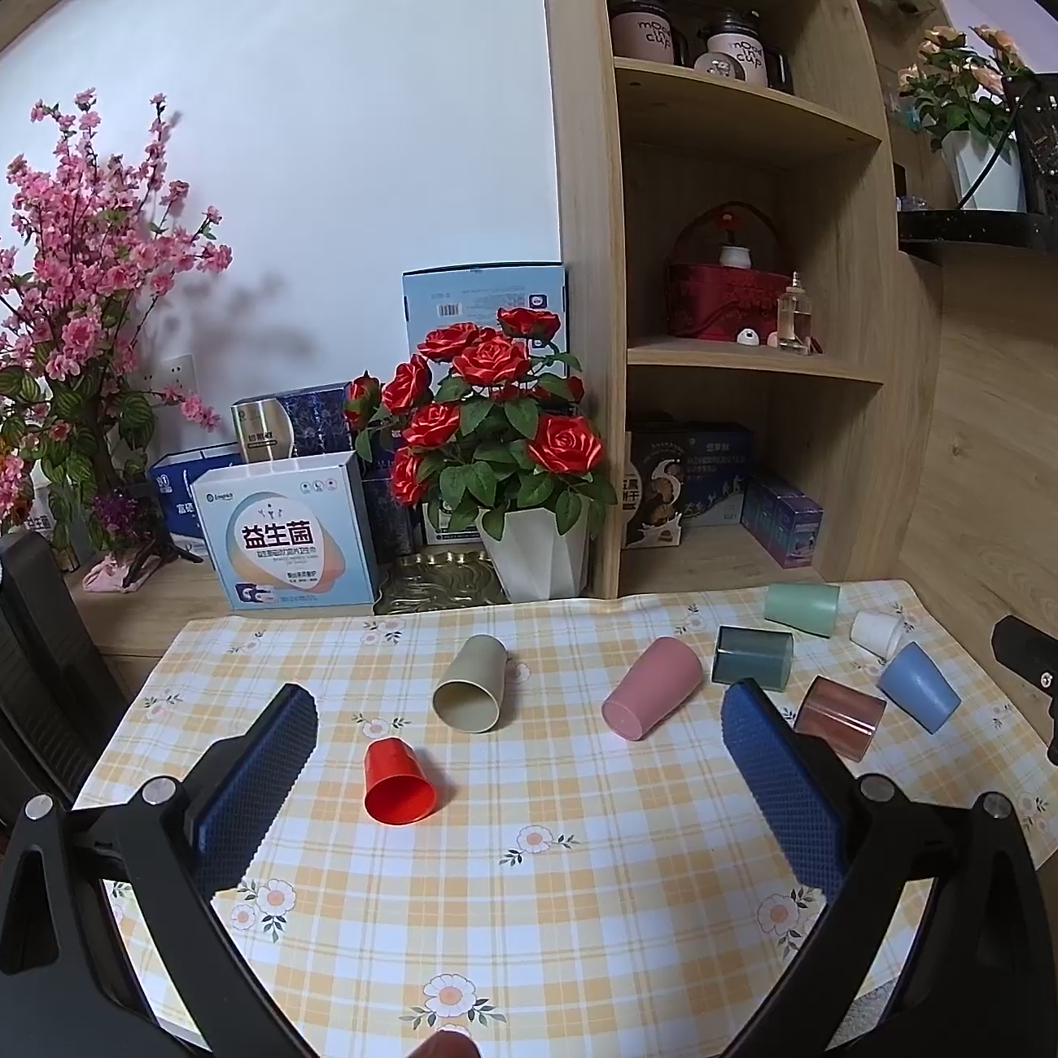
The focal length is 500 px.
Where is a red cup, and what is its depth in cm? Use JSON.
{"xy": [399, 795], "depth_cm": 42.8}
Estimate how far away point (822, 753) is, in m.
0.08
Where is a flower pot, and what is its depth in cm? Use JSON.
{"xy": [539, 563], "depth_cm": 67.7}
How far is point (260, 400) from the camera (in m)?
0.73
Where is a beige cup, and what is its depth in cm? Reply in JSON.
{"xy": [471, 706], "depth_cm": 53.0}
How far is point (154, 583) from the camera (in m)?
0.86
